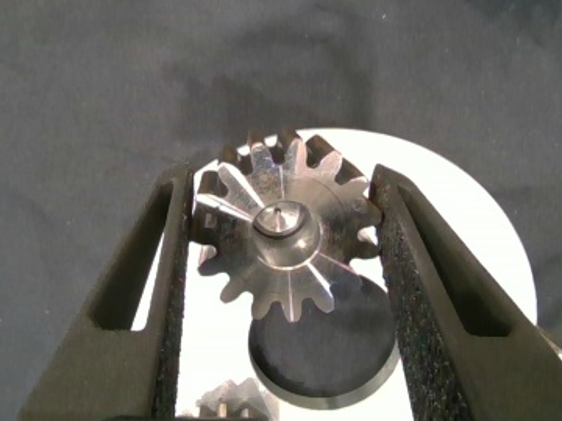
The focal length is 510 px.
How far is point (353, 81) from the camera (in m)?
0.157
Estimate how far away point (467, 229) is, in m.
0.154
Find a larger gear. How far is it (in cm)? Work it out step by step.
Location: (286, 211)
Opposite edges: (283, 310), (290, 131)
Span in the image = √((290 − 283)² + (310 − 131)²) = 179 px
Actual span ≈ 4.1 cm
Distance = focal length × actual span / span in the image = 510 × 4.1 / 179 = 11.7 cm
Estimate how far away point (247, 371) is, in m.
0.170
